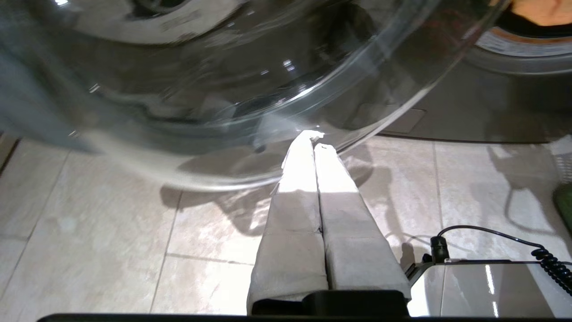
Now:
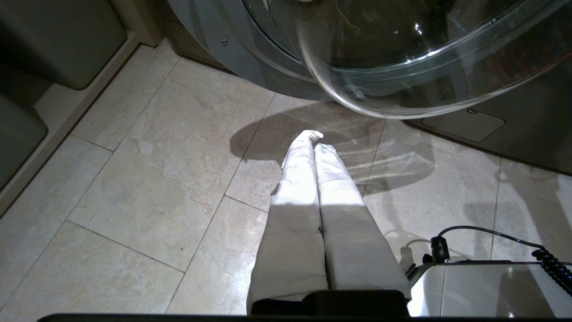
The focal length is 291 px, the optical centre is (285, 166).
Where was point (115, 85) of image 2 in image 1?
[15, 161]
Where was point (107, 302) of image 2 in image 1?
out of view
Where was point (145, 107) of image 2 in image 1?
[57, 178]
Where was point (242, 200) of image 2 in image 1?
[186, 253]
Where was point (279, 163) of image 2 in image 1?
[217, 204]
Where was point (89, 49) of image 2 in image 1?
out of view
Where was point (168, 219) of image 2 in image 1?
[109, 298]
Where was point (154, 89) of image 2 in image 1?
[63, 155]
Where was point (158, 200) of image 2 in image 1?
[93, 280]
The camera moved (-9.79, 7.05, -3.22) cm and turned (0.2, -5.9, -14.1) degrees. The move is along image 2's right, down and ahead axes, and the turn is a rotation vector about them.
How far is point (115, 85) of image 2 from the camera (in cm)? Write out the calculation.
In image 1: (15, 161)
Lens distortion: small
Corrected for the turn = (15, 161) rotated by (-0.2, 5.9, 14.1) degrees = (74, 106)
Parallax in x = 74 − 115 = -41 px
Pixels from centre = 74 − 285 = -211 px
Depth = (focal length × move right − pixels from centre × move ahead) / parallax = (291 × (-9.79) − (-211) × (-3.22)) / (-41) = (-2848.89 − 679.42) / (-41) = -3528.31 / (-41) = 86.1 cm
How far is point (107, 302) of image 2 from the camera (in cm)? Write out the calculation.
In image 1: out of view, so can't triangulate
Depth ≈ 64.9 cm
